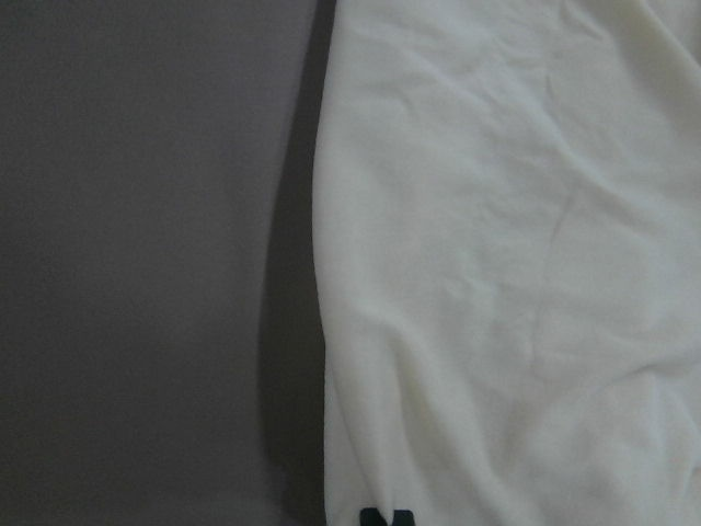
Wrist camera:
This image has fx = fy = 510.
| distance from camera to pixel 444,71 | 178 mm. |
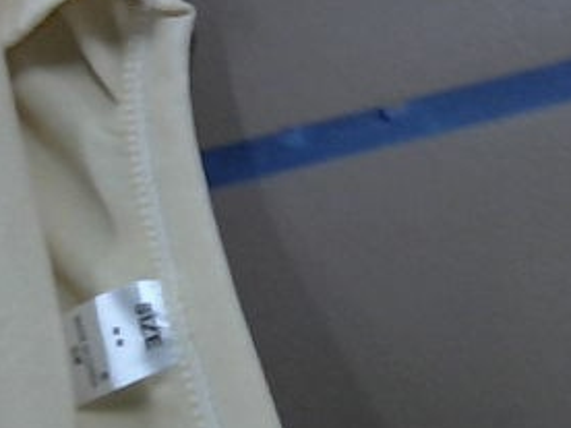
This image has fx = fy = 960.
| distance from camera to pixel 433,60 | 221 mm. |
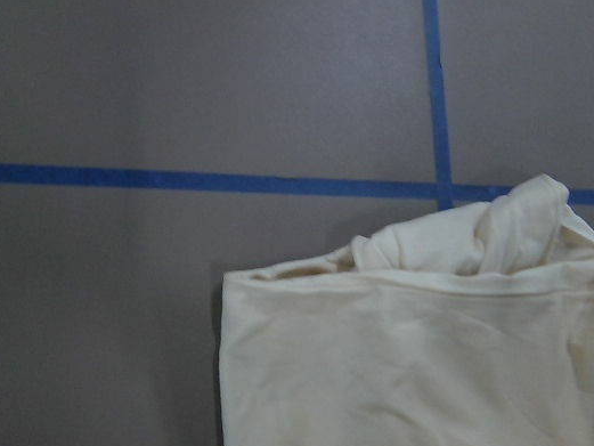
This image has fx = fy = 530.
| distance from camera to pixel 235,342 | 267 mm. |
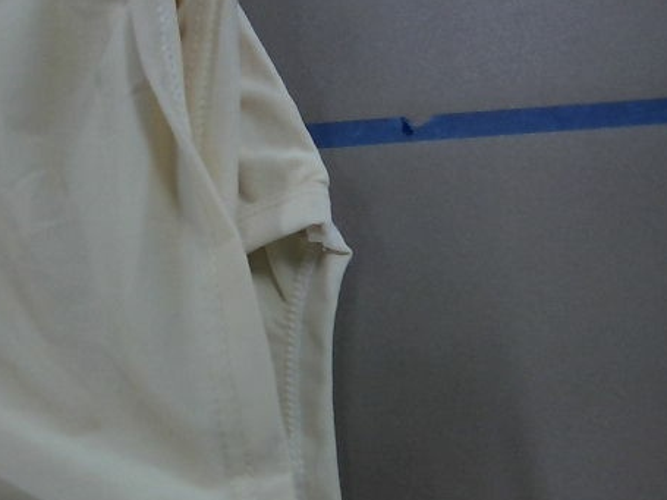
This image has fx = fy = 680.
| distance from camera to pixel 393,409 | 233 mm. |
